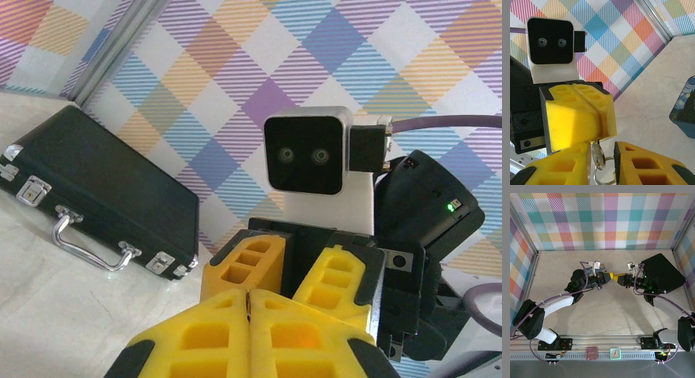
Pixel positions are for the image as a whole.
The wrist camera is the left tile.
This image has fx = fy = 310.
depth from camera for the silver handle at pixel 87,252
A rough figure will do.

41 cm

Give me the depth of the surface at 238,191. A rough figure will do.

69 cm

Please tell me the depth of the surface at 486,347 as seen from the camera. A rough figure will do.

26 cm

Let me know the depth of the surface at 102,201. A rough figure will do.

42 cm

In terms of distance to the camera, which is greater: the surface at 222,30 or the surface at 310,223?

the surface at 222,30

